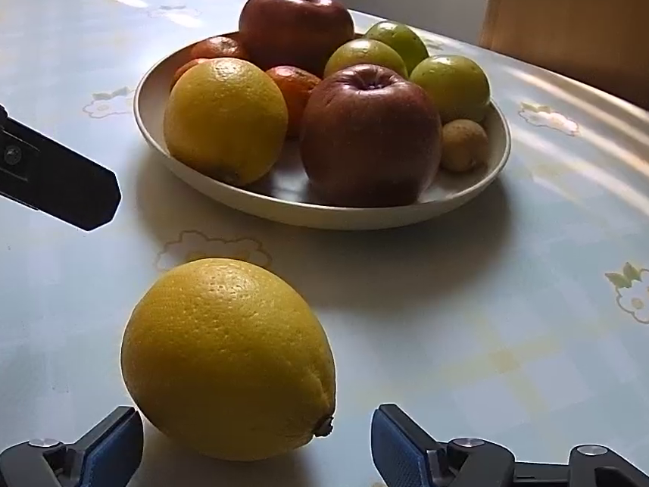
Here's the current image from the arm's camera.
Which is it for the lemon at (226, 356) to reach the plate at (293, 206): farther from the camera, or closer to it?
Farther.
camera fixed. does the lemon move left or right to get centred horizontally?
Right.
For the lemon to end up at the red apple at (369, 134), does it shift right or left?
Right.
